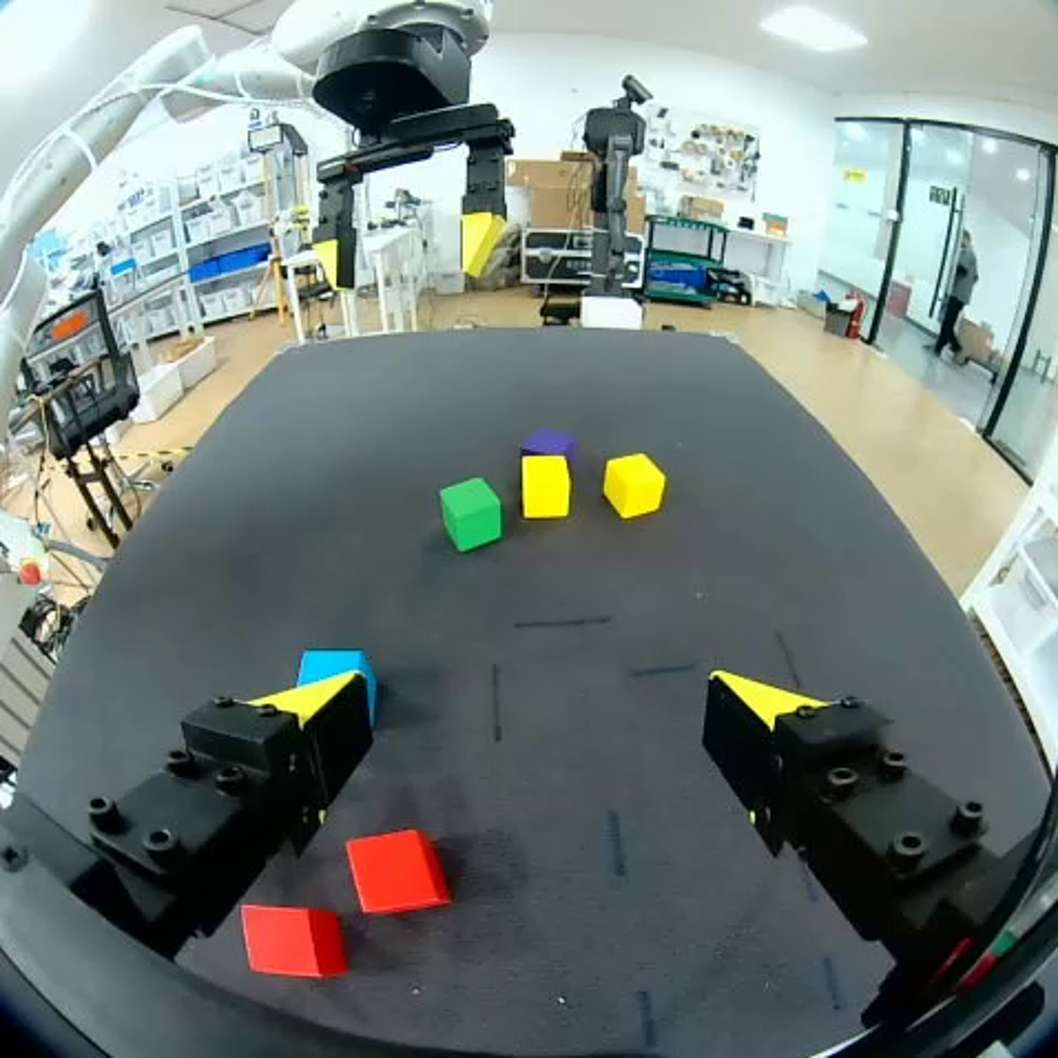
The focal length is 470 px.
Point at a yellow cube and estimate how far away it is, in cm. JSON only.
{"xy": [636, 481], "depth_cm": 30.8}
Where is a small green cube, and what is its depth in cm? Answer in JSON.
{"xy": [468, 503], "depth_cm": 28.5}
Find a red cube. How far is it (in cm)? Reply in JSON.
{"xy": [395, 864], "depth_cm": 12.7}
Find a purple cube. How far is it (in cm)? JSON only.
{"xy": [543, 443], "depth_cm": 33.9}
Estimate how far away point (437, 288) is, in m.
3.58
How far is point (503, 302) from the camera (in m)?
3.33
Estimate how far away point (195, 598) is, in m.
0.24
